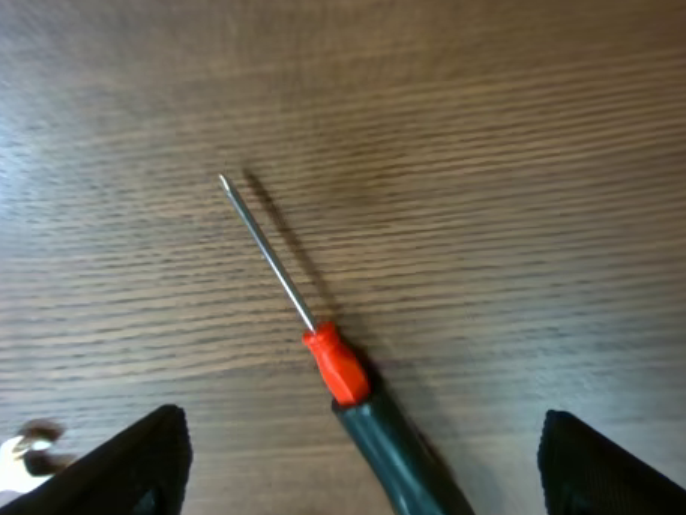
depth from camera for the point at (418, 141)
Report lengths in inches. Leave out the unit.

5.3

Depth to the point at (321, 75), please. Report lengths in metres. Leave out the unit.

0.131

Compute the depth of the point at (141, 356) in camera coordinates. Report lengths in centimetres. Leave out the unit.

15.5

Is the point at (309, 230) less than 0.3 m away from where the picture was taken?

Yes.

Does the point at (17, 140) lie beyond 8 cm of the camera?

Yes.

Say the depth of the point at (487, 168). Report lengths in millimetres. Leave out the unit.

137

